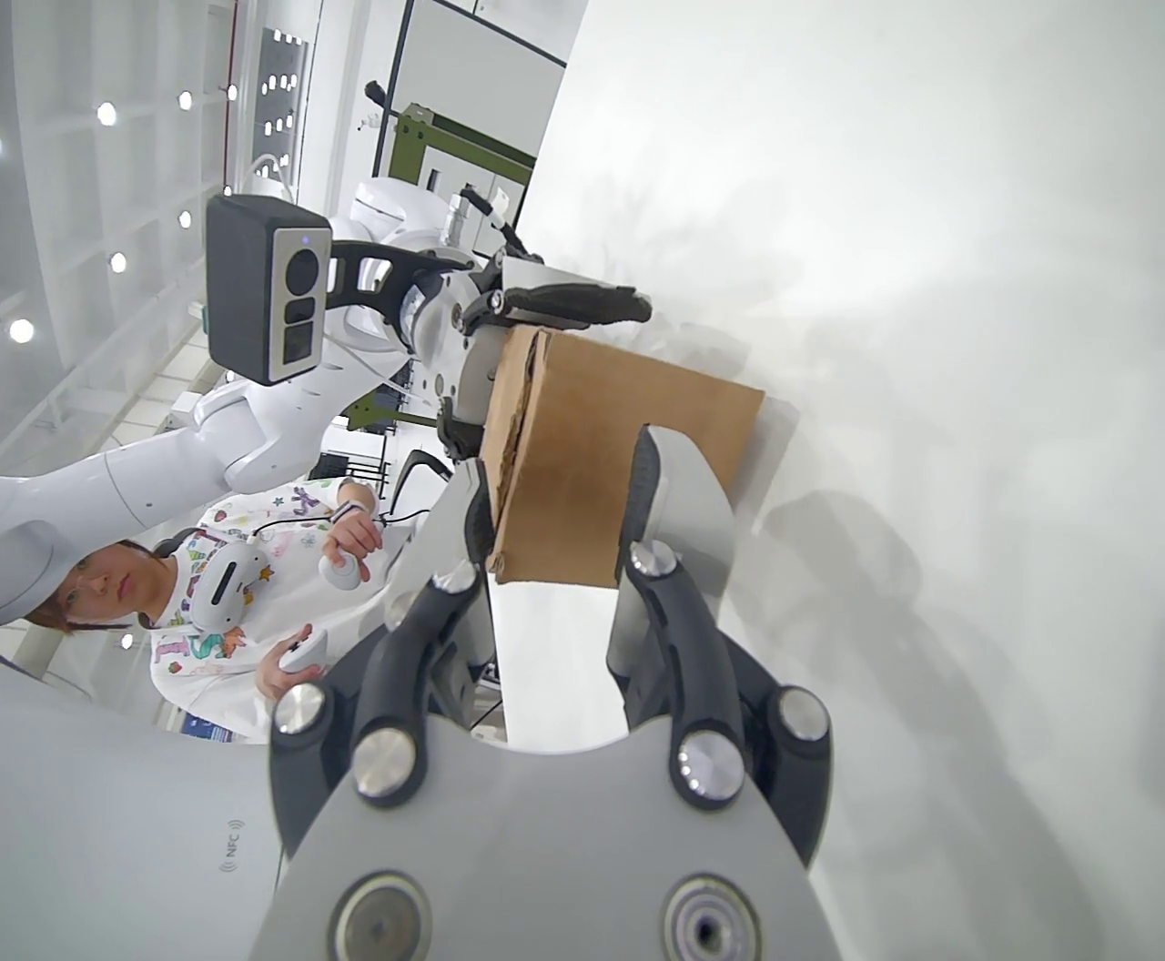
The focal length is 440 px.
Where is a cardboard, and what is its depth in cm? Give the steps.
Pixel: (572, 401)
Opposite edges: (570, 582), (638, 355)
Size in pixels = √((638 - 570)² + (582 - 355)²) = 237 px
Actual size ≈ 7.4 cm
Depth = focal length · actual size / size in pixels = 440 · 7.4 / 237 = 13.7 cm
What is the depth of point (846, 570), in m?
0.123
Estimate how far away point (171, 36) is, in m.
3.923
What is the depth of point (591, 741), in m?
0.238
